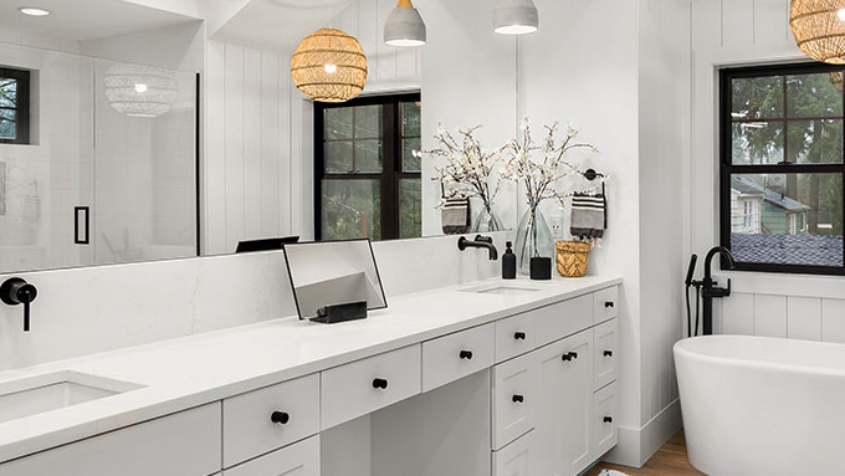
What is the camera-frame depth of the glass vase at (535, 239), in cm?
381.4
